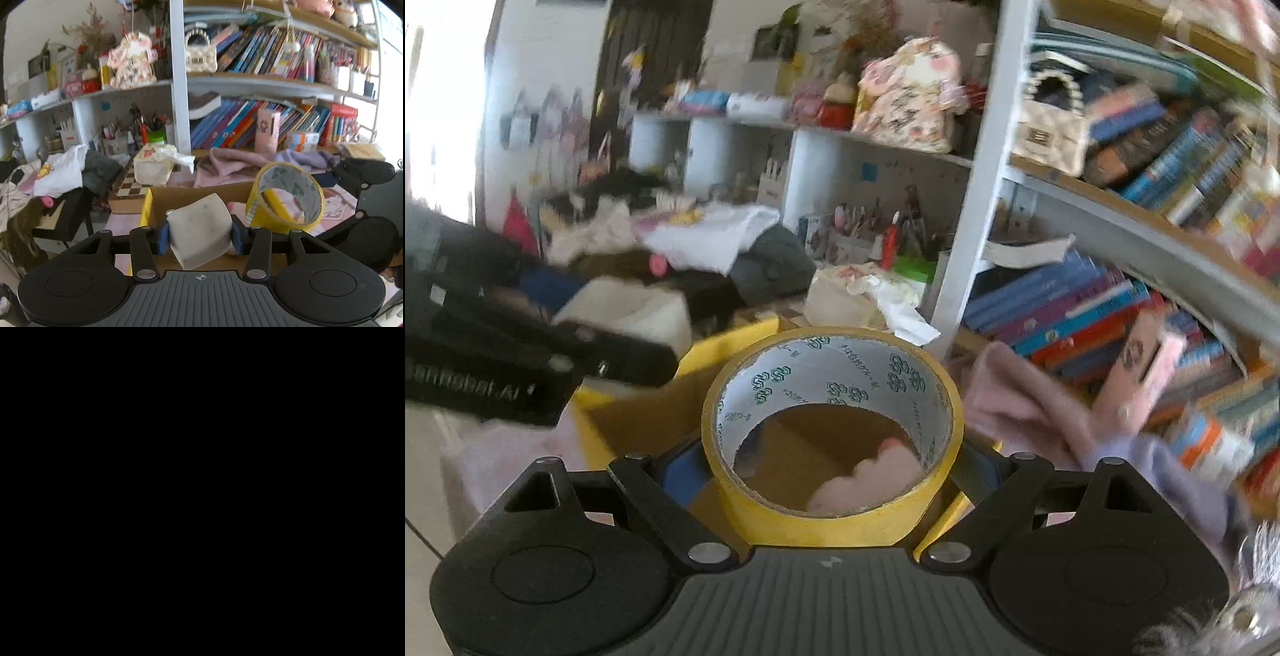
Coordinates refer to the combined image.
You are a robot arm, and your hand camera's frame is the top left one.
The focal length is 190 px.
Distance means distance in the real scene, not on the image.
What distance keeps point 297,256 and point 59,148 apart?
3.256 feet

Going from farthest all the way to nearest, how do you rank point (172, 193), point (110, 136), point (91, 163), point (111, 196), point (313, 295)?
point (110, 136) > point (91, 163) > point (111, 196) > point (172, 193) > point (313, 295)

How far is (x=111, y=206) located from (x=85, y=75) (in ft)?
1.562

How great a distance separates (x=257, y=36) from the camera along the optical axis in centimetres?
51.7

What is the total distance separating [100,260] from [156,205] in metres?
0.307

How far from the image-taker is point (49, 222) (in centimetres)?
38.6

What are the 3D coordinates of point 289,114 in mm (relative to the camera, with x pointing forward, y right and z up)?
(670, 347, 235)

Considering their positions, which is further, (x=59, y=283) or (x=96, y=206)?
(x=96, y=206)

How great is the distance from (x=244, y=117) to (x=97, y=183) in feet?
1.838

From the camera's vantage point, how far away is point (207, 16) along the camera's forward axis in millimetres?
423

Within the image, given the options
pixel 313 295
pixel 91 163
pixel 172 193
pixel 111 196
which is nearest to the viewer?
pixel 313 295

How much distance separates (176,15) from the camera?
40.3cm

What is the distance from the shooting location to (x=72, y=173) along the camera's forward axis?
18.53 inches

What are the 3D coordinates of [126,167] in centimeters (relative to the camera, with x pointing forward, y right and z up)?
(57.9, -25.0, 1.9)

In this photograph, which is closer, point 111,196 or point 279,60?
point 111,196

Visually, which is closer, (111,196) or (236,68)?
(111,196)

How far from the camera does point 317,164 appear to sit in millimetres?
618

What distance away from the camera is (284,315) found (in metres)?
0.038

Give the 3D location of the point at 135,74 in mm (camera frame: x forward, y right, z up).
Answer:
(480, -202, 298)

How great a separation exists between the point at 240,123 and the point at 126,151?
0.476m

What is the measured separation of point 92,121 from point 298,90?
0.964m

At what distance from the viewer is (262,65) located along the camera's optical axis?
1.896 ft

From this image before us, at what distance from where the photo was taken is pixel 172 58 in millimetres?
470
